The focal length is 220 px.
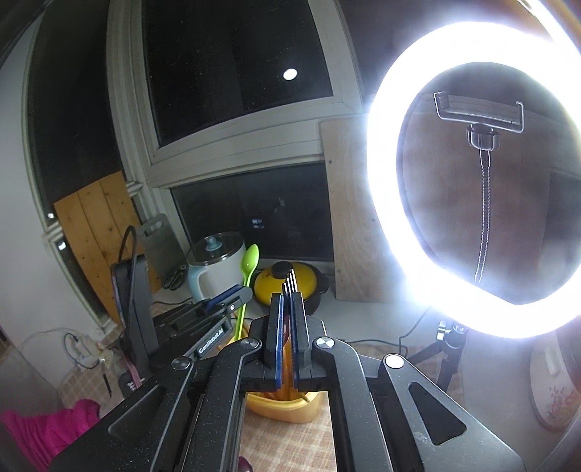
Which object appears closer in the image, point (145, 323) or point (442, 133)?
point (145, 323)

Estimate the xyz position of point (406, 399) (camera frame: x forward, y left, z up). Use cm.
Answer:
(4.7, -3.6, -4.7)

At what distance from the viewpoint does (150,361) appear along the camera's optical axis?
133 mm

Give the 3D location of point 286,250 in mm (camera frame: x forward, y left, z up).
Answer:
(693, 0, -27)

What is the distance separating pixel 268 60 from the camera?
39.2 cm

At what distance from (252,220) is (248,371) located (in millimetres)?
635

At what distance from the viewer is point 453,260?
1.256ft

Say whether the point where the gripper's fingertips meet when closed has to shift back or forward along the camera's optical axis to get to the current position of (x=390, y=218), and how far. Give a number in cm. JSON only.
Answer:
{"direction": "forward", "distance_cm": 8.1}

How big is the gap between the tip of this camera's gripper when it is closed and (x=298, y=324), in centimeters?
3.8

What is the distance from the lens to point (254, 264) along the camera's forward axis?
0.27m

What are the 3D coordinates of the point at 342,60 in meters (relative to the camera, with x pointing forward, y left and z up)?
(0.329, -0.113, 0.363)

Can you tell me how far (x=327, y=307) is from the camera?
522 millimetres

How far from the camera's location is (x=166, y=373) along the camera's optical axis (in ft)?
0.19

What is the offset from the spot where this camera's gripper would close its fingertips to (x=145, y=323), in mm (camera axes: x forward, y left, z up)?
(9, 109, -26)

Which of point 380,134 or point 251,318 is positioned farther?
point 251,318

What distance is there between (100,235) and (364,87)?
0.82 metres

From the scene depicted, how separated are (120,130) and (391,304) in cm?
101.1

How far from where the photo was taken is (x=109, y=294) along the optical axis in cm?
53.6

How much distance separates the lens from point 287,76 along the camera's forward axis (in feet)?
1.32

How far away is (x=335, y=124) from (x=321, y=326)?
401 mm

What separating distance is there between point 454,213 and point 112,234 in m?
0.92

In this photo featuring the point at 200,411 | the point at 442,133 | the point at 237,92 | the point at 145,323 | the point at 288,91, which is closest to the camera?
the point at 200,411

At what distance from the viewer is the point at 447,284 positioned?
0.17 m

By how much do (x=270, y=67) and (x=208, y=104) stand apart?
0.20 metres

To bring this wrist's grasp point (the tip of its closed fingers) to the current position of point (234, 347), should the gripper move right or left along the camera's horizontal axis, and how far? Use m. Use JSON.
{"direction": "left", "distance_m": 0.021}

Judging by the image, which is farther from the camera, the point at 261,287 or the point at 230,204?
the point at 230,204

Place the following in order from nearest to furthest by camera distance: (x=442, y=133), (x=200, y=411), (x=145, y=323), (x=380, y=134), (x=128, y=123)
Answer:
(x=200, y=411) < (x=145, y=323) < (x=380, y=134) < (x=442, y=133) < (x=128, y=123)
